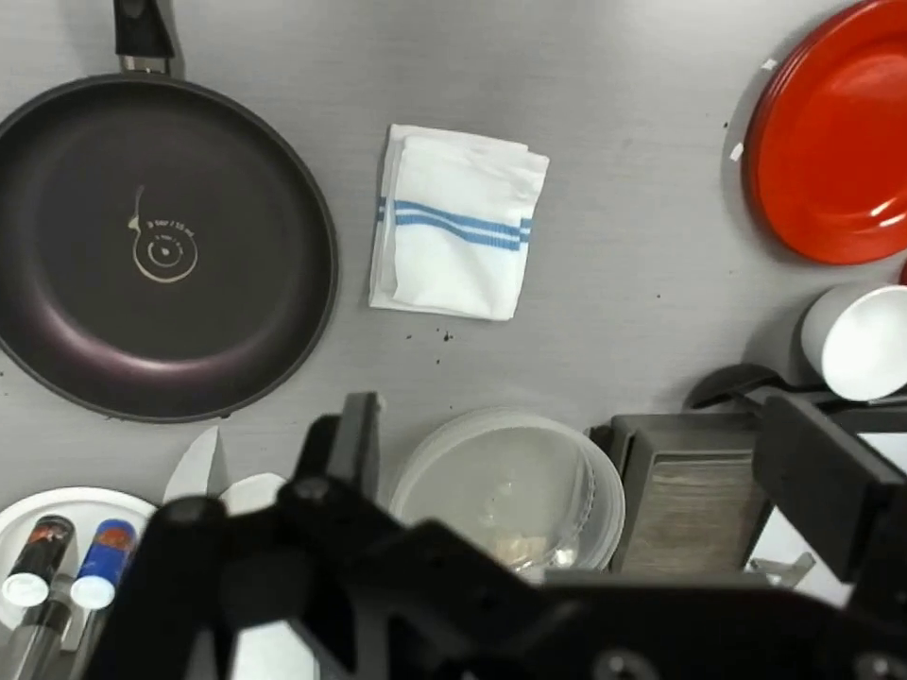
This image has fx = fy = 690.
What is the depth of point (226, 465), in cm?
75.2
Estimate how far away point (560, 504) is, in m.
0.798
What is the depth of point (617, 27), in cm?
62.1
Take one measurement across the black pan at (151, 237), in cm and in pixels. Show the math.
Real size ≈ 31.1 cm
Edge pixels: (18, 109), (276, 386)
Apparent size = √((276 - 18)² + (386 - 109)²) = 379 px
